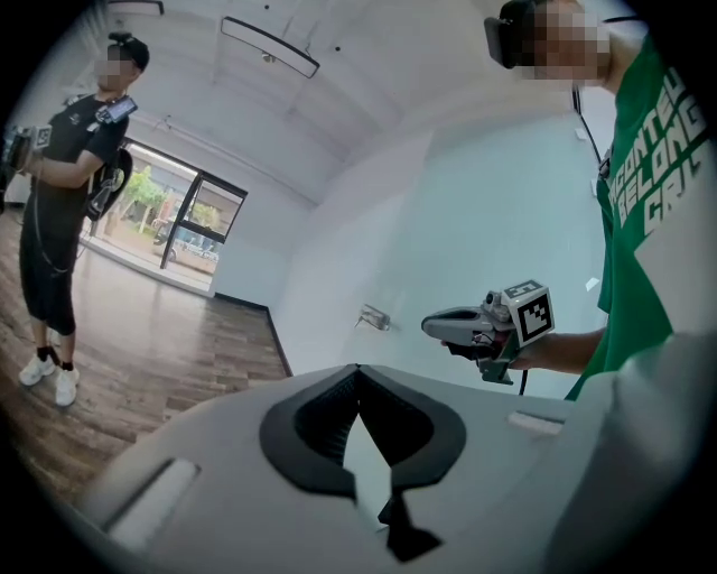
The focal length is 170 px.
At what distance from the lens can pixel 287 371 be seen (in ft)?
4.806

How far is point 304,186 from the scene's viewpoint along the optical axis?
2330 millimetres

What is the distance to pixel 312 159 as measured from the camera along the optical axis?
228.7cm

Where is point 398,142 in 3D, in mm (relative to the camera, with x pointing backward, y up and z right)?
(-1331, 1357, 380)

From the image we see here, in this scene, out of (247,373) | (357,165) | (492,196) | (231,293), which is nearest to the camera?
(492,196)

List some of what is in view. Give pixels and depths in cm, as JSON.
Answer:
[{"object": "handle", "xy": [375, 318], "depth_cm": 73.2}]

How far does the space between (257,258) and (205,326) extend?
1240mm

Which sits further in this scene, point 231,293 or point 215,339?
point 231,293

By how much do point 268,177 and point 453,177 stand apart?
244.9cm

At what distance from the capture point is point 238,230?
2107 mm

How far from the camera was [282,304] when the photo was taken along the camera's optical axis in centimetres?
209.1

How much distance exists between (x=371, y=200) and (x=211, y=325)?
2.119 meters

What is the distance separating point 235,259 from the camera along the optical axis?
7.153 feet

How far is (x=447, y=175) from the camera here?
714mm

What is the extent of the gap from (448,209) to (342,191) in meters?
1.558

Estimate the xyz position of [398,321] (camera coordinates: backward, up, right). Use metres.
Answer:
(-0.687, -0.154, 0.165)

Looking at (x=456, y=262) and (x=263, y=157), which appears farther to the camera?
(x=263, y=157)

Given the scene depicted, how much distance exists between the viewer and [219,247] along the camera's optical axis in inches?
83.73
